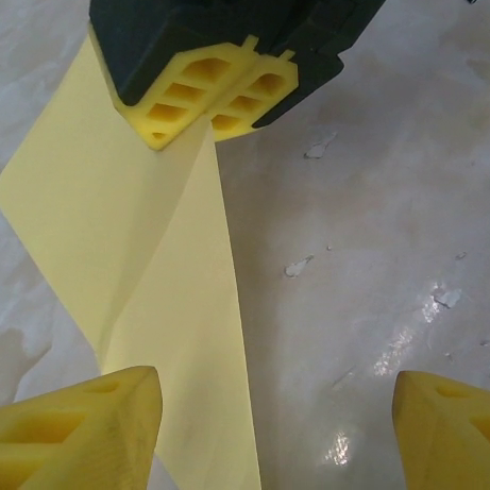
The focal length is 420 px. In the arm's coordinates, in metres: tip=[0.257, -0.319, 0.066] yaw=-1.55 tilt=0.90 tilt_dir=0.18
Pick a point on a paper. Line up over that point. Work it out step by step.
Paper: pixel (118, 221)
Where the gripper would land: (306, 404)
Error right in the picture ≈ -0.068 m
Error up in the picture ≈ 0.064 m
Picture right, in the arm's axes = (cos(yaw), sin(yaw)) = (cos(-1.55), sin(-1.55)) = (0.021, -1.000)
Picture up, in the arm's axes = (-sin(yaw), cos(yaw)) = (1.000, 0.021)
Move = error right × picture right + error up × picture up = -0.068 × (0.021, -1.000) + 0.064 × (1.000, 0.021) = (0.063, 0.069) m
Goal = tip + move = (0.257, -0.319) + (0.063, 0.069) = (0.320, -0.250) m
Distance to move = √(0.063² + 0.069²) = 0.093 m
Lined up before the move (within 0.02 m)? 0.093 ≥ 0.02, so no
